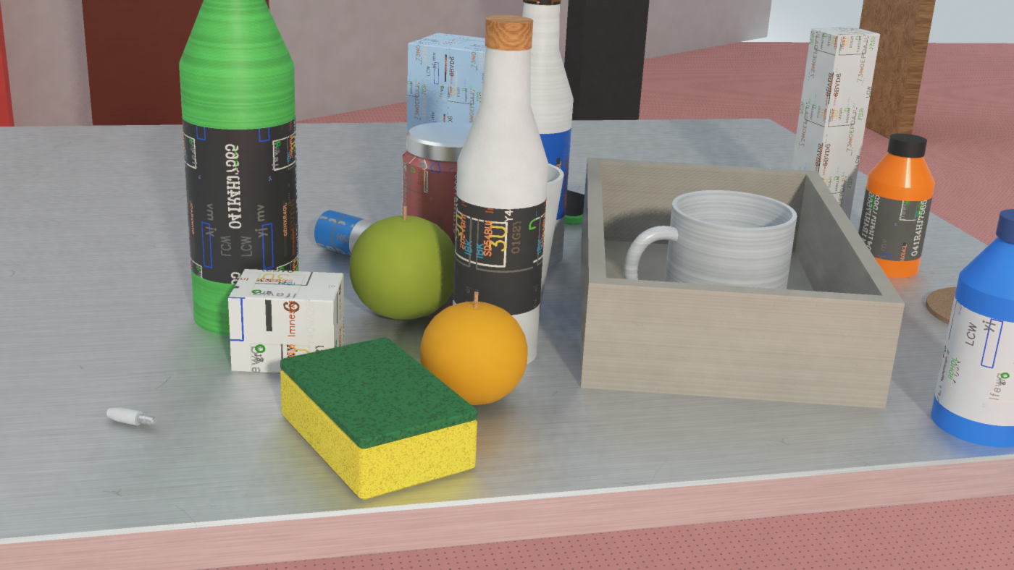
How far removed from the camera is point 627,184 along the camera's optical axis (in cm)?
102.4

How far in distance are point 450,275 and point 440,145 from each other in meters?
0.103

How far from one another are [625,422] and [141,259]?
0.447m

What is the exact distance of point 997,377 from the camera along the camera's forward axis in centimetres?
71.3

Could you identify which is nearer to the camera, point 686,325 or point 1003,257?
point 1003,257

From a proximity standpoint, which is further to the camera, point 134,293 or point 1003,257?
point 134,293

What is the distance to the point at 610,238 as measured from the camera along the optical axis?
104.4 centimetres

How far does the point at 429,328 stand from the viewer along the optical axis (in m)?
0.736

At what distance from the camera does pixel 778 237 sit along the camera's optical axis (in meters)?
0.816

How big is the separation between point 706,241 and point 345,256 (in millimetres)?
323

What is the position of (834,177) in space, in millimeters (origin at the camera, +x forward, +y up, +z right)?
(1041, 95, 290)

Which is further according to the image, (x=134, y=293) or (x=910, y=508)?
(x=910, y=508)

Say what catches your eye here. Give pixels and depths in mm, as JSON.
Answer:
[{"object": "bottle", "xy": [503, 185], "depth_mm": 750}, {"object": "sponge", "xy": [378, 416], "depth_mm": 650}]

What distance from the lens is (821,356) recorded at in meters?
0.760

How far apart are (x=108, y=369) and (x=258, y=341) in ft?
0.331

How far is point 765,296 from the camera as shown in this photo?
0.747 m

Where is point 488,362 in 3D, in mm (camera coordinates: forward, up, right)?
(715, -47, -11)

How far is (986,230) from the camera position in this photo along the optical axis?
308.8cm
